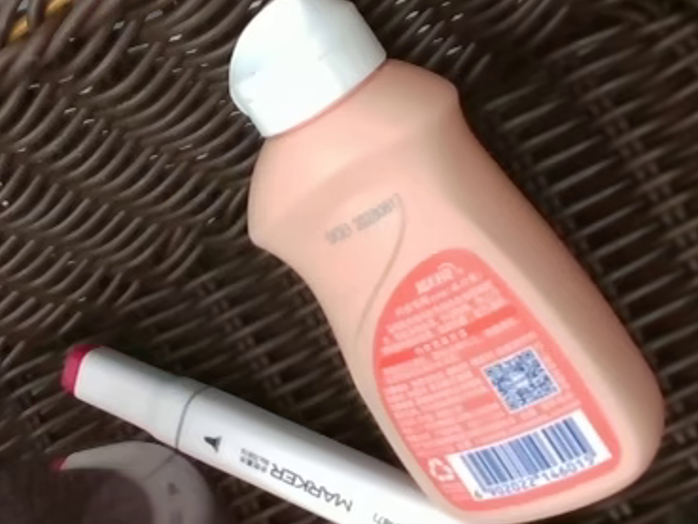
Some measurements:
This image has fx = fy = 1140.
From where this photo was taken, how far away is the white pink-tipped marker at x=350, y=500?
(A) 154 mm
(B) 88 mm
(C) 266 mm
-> (C)
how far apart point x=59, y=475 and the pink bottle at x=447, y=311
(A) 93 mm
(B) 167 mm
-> (A)
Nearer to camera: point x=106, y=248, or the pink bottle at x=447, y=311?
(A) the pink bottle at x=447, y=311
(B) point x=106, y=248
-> (A)
